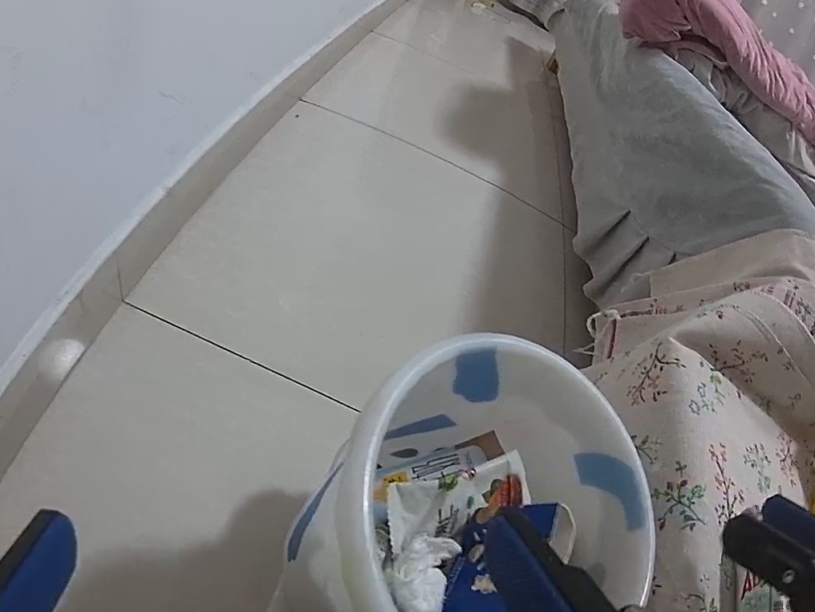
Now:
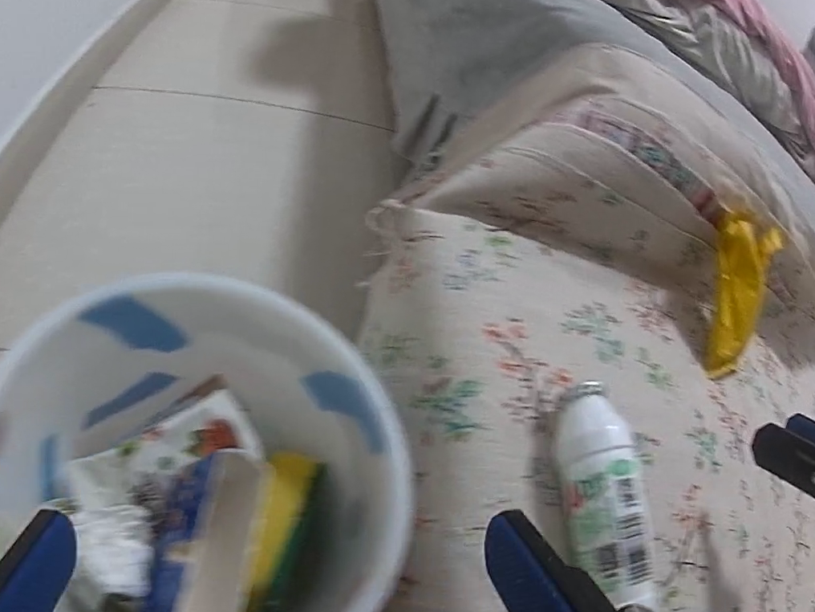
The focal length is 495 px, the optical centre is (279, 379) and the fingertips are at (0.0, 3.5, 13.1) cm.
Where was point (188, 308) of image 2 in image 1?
[518, 372]
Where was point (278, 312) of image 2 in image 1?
[588, 395]
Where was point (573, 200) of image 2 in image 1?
[766, 359]
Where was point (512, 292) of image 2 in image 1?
[722, 423]
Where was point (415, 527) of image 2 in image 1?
[651, 590]
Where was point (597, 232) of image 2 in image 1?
[770, 387]
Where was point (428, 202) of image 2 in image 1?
[676, 334]
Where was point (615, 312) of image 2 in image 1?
[769, 453]
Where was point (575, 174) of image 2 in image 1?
[774, 341]
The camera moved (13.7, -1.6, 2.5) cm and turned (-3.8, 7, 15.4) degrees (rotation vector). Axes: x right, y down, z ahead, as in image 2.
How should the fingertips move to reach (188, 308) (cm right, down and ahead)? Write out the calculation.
Same point in image 1: (518, 372)
Lens distortion: too large to triangulate
Depth by eye: about 23.1 cm
Right of the camera = (x - centre x) * depth / focal length = (188 - 279) * 23.1 / 495 = -4.2 cm
Down from the camera = (y - centre y) * depth / focal length = (308 - 379) * 23.1 / 495 = -3.3 cm
Offset = (right, down, depth) - fingertips = (-4.2, -3.3, 23.1) - (0.0, 3.5, 13.1) = (-4.2, -6.8, 10.0) cm
Between the fingers? no
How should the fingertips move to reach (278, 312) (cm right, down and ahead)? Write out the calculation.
Same point in image 1: (588, 395)
Lens distortion: too large to triangulate
Depth by eye: about 22.3 cm
Right of the camera = (x - centre x) * depth / focal length = (278 - 279) * 22.3 / 495 = 0.0 cm
Down from the camera = (y - centre y) * depth / focal length = (312 - 379) * 22.3 / 495 = -3.0 cm
Offset = (right, down, depth) - fingertips = (0.0, -3.0, 22.3) - (0.0, 3.5, 13.1) = (0.0, -6.5, 9.2) cm
Between the fingers? no
